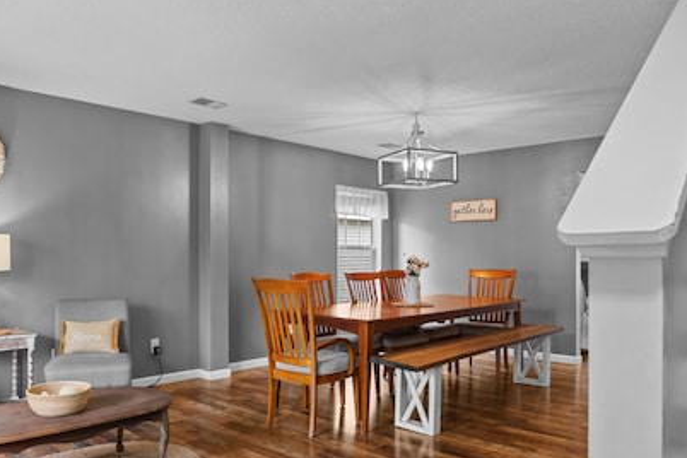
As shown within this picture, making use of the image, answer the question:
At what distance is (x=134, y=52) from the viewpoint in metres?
3.58

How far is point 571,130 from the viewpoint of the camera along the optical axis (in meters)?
6.20

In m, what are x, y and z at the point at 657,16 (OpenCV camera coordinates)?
(1.69, -1.16, 3.27)

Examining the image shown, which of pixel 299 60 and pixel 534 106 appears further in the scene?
pixel 534 106

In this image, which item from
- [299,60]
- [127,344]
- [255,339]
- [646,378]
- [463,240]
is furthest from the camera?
[463,240]

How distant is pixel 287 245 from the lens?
6517 millimetres

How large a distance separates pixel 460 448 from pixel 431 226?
449 cm

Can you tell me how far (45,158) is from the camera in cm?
446

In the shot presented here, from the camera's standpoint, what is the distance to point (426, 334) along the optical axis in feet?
16.5

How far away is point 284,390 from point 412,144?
8.03 feet

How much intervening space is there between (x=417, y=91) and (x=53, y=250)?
324 cm

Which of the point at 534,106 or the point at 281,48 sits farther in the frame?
the point at 534,106

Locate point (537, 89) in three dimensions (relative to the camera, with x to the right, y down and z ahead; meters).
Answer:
(1.52, -1.10, 4.66)

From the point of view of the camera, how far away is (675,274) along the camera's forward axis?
3.75 ft

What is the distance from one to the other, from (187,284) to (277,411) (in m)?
1.79

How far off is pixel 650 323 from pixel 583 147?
601 cm

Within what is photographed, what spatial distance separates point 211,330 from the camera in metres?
5.42

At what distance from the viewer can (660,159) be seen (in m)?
1.19

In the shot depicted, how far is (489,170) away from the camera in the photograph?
7.31 m

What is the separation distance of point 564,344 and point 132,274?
15.7 feet

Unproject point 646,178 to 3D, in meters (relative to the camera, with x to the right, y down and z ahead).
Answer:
(0.57, -0.10, 1.14)

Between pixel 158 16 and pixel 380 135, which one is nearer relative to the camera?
pixel 158 16

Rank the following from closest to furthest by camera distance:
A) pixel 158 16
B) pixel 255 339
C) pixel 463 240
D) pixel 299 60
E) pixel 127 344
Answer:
pixel 158 16 → pixel 299 60 → pixel 127 344 → pixel 255 339 → pixel 463 240
